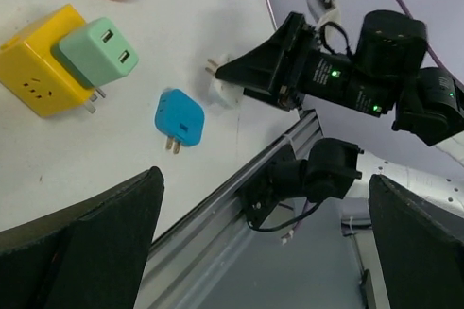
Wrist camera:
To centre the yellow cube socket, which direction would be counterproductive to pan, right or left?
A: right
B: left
A

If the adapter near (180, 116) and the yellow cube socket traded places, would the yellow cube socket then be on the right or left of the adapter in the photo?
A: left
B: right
B

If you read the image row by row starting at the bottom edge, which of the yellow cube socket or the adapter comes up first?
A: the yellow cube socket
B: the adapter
B

